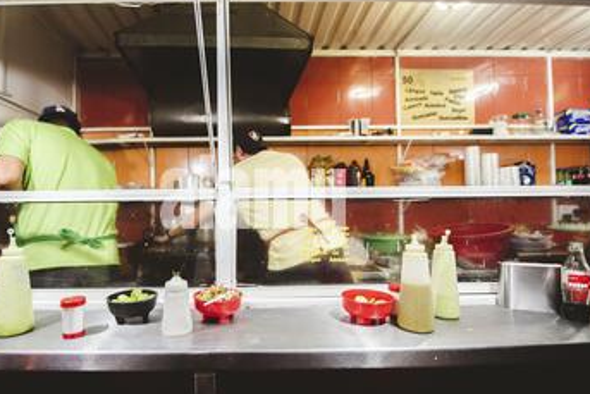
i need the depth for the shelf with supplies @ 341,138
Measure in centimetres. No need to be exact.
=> It's roughly 224 cm from the lens.
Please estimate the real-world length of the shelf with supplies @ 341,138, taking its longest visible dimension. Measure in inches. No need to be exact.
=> I'd say 115 in.
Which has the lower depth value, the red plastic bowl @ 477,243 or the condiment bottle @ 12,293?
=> The condiment bottle is the nearer one.
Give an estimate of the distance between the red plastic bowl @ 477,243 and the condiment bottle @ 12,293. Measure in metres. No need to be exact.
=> It comes to 1.68 m.
